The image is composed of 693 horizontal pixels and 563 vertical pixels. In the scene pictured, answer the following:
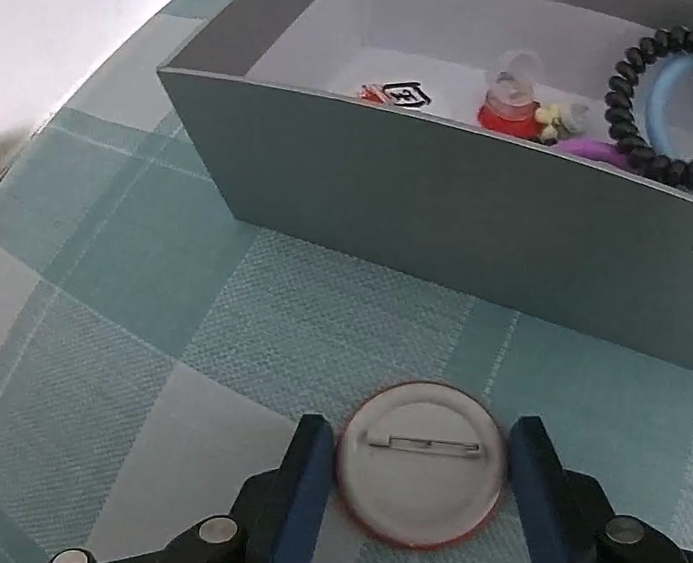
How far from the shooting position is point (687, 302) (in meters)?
0.096

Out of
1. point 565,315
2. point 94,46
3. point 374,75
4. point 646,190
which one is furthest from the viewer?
point 94,46

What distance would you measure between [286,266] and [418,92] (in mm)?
77

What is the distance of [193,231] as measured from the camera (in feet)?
0.553

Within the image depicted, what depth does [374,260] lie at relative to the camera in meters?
0.149

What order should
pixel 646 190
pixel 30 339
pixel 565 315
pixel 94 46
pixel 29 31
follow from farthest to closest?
pixel 94 46 → pixel 29 31 → pixel 30 339 → pixel 565 315 → pixel 646 190

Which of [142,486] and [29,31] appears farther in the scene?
[29,31]

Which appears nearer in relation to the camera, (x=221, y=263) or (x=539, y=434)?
(x=539, y=434)

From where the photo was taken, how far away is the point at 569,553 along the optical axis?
6.9cm

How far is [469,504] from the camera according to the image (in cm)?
11.1

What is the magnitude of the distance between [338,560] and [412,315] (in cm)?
6.8

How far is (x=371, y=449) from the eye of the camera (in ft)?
0.397

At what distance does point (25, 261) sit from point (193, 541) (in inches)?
5.99

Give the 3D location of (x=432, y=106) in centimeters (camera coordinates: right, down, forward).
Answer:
(2.9, -6.2, 17.4)

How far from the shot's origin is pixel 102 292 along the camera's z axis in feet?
0.535

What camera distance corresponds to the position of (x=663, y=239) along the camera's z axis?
0.085 m

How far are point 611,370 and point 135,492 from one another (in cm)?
13.6

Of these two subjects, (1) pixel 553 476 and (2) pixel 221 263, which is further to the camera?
(2) pixel 221 263

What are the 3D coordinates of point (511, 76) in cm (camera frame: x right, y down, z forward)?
(5.4, -7.1, 16.1)

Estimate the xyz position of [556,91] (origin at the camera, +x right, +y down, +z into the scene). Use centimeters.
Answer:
(7.5, -7.0, 16.9)

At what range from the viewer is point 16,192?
19.8 centimetres

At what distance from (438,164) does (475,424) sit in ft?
0.208

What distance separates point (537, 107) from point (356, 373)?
4.24 inches
